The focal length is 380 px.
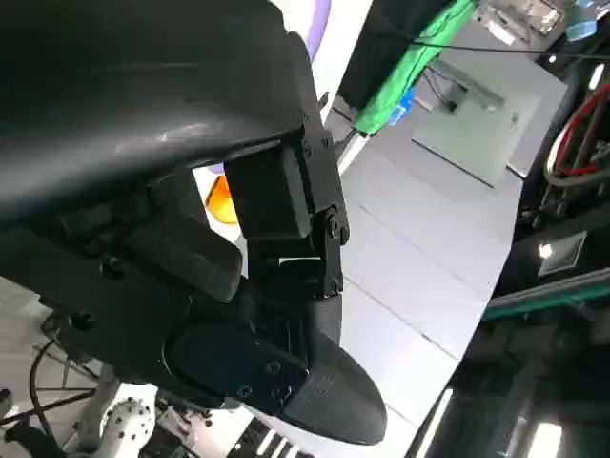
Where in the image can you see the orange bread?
(221, 201)

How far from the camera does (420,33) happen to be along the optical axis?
2.451ft

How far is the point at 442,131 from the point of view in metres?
1.24

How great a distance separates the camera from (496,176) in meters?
1.23

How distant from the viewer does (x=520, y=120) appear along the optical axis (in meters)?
1.32

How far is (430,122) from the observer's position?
1237mm

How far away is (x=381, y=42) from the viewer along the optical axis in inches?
30.78

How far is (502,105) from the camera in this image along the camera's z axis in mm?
1302

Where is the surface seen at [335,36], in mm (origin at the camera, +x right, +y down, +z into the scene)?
(36, -279, 536)

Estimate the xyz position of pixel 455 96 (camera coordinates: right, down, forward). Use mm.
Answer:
(500, -463, 1289)

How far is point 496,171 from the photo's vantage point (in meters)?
1.23
